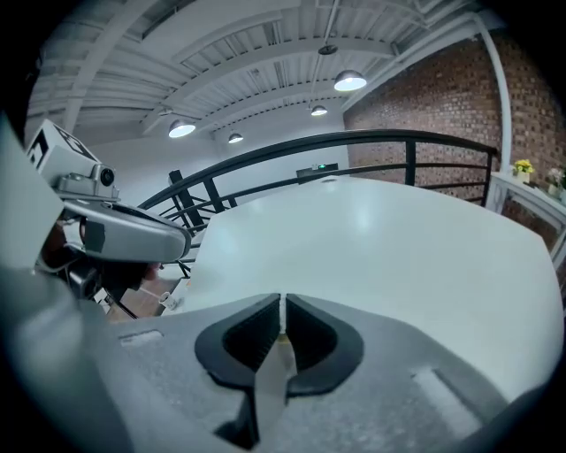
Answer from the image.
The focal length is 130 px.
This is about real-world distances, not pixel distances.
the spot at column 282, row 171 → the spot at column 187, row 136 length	3.79 m
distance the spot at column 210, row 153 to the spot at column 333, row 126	5.07 m
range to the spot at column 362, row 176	4.54 m
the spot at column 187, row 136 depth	3.23 m
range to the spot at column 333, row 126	4.52 m
